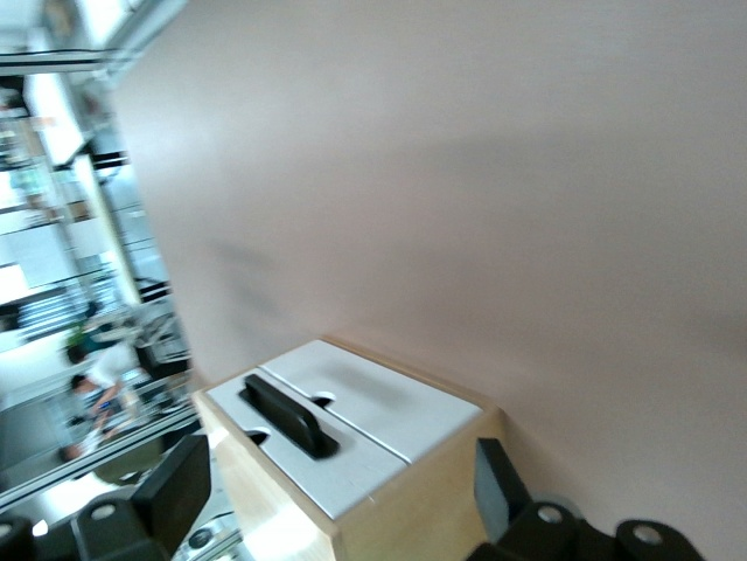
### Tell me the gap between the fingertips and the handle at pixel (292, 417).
~0.300m

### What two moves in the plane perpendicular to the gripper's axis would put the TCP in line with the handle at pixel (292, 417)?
left: 0.070m, down: 0.106m

